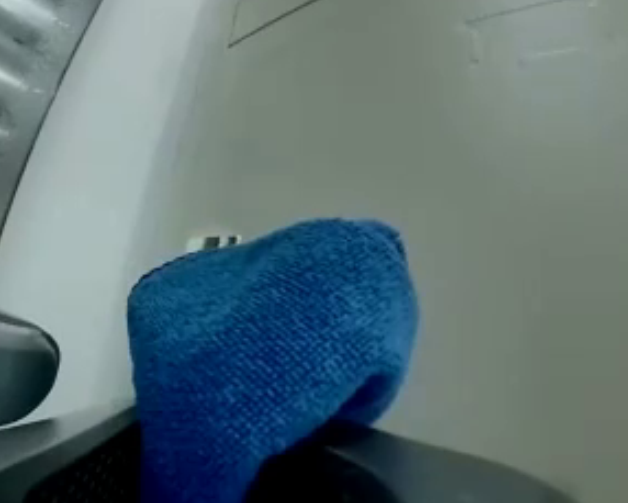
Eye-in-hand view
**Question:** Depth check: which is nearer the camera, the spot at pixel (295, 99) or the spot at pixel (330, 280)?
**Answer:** The spot at pixel (330, 280)

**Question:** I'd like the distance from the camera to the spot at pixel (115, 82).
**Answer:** Roughly 23.9 cm

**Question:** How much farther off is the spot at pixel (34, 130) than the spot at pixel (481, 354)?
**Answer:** Roughly 3.8 cm

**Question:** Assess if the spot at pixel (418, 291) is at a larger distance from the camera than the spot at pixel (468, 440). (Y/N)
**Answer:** Y

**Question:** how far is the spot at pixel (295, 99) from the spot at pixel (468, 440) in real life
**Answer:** Roughly 18.4 cm

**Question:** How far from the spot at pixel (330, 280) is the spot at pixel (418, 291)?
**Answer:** Roughly 6.2 cm

